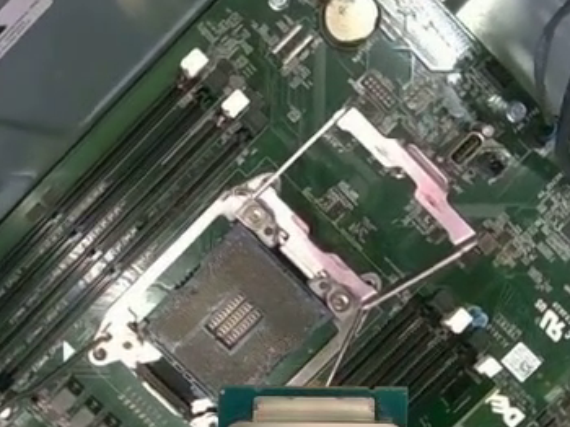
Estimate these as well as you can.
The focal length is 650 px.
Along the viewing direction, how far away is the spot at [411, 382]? 254 mm
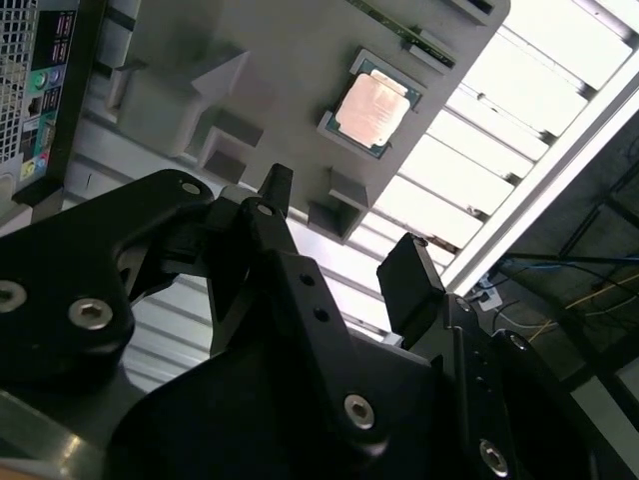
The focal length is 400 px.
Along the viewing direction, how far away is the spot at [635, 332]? 1423 mm
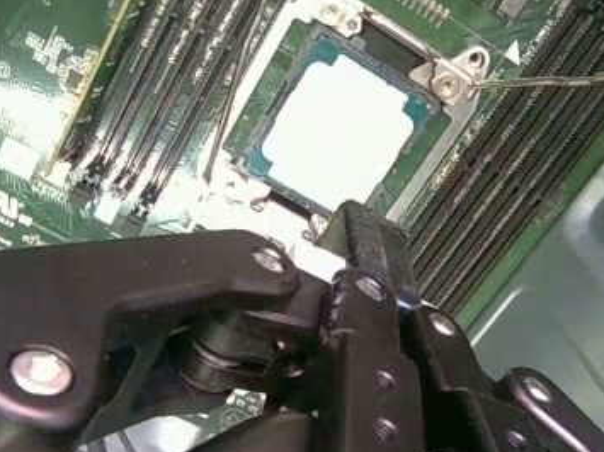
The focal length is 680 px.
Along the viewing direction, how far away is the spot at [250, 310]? 109 mm
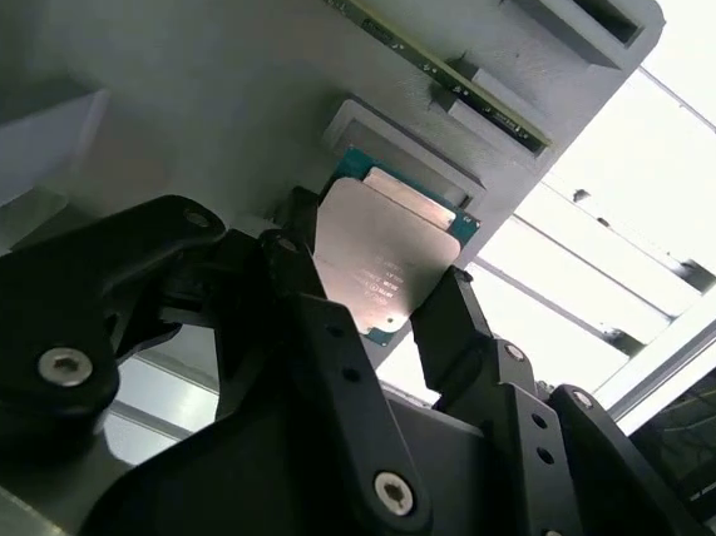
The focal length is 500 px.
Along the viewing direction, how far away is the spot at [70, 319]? 67 mm
